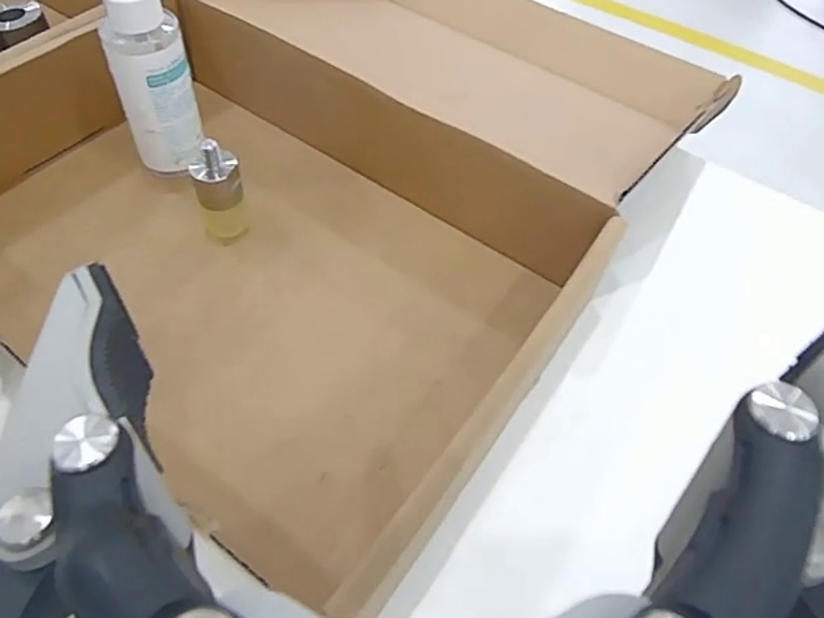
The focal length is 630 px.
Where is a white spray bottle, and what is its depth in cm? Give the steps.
Location: (140, 33)
Edge pixels: (108, 64), (183, 42)
Apparent size = √((183 − 108)² + (64 − 42)²) = 78 px
Actual size ≈ 4.1 cm
Distance from the camera = focal length × actual size / apparent size = 630 × 4.1 / 78 = 33.1 cm
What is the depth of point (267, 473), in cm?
27.5
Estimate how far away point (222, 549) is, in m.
0.248
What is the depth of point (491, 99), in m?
0.400
